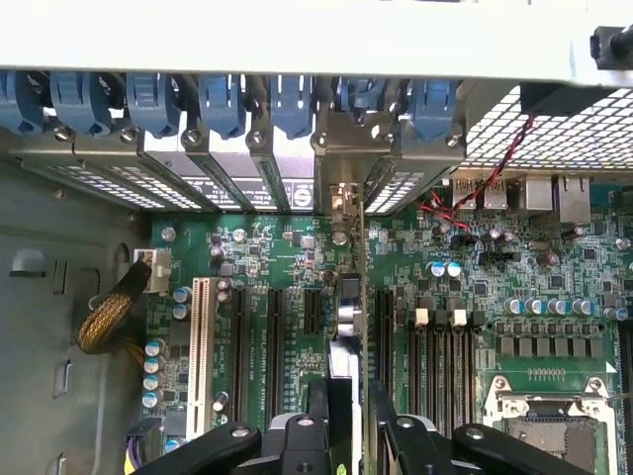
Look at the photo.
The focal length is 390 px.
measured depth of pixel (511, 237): 21.7 cm.
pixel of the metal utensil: No metal utensil in this image.
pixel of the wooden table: No wooden table visible.
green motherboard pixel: (267, 247)
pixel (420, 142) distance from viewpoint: 12.1 cm.
